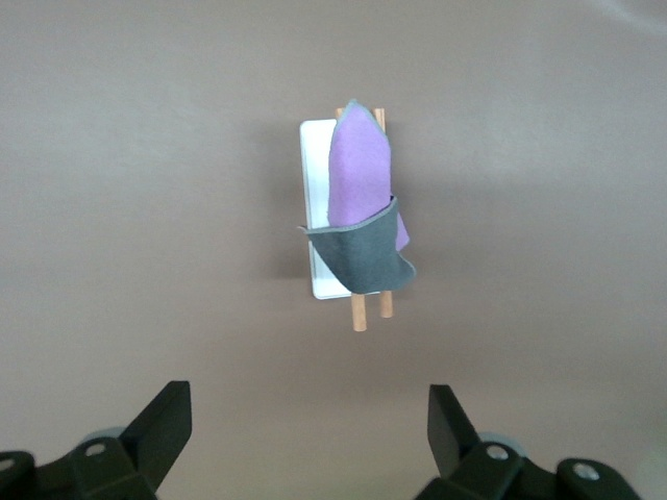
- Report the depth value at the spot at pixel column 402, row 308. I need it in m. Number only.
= 0.60
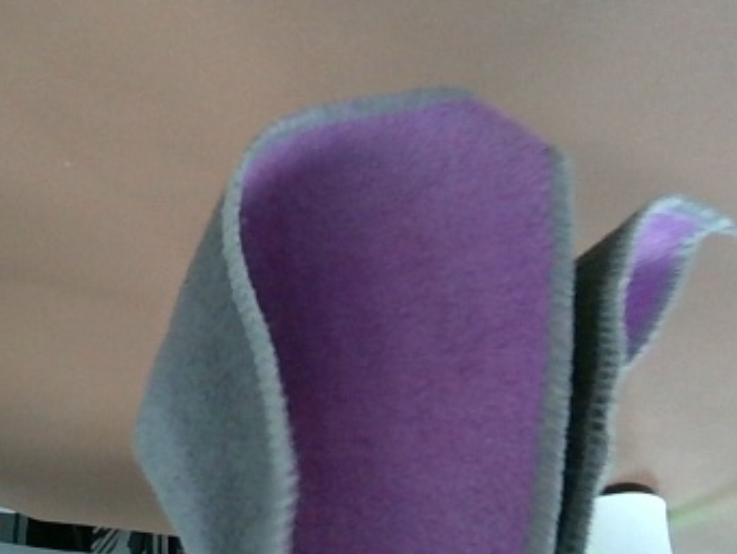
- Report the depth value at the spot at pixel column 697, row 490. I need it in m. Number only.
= 0.93
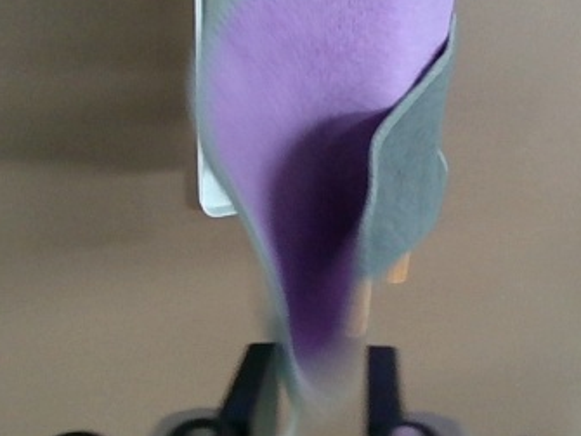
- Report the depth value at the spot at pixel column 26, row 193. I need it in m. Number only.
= 0.36
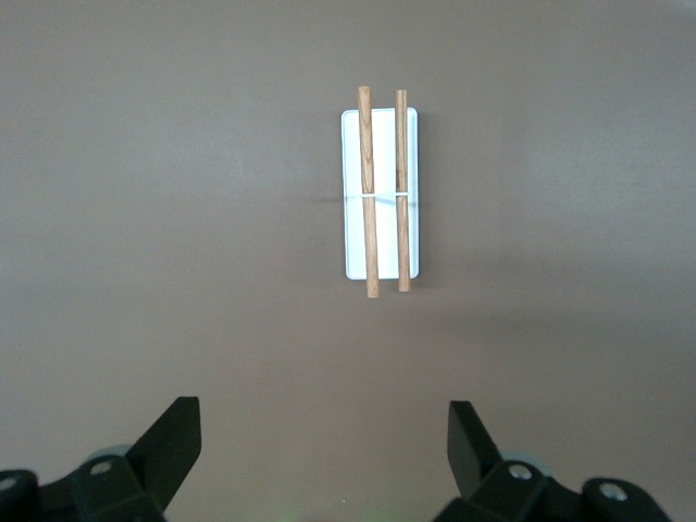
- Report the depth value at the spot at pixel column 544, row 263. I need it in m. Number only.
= 0.61
